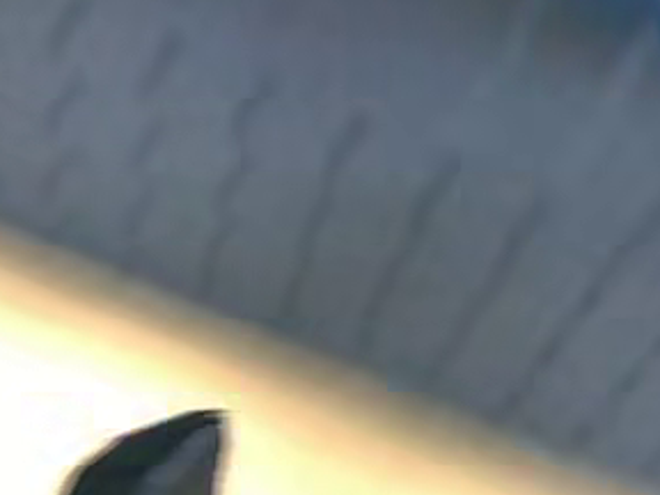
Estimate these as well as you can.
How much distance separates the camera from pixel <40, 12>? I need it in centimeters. 22.7 centimeters.
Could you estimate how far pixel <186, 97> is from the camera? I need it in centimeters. 23.1 centimeters.
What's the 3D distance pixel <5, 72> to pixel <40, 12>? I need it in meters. 0.024 meters.
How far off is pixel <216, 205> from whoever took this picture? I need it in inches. 9.9 inches.
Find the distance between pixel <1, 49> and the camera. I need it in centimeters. 23.8 centimeters.
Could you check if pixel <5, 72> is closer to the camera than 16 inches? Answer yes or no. Yes.
